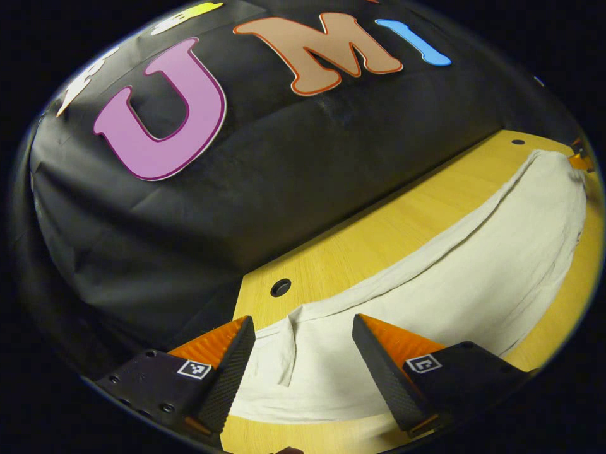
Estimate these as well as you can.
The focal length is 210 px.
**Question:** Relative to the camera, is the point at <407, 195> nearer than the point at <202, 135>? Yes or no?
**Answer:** no

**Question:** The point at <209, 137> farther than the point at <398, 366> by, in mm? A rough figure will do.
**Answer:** 229

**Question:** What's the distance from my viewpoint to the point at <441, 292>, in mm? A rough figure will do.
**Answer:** 197

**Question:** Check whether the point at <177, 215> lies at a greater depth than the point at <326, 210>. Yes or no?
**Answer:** no

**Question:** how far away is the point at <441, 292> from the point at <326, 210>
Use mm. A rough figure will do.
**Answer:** 309

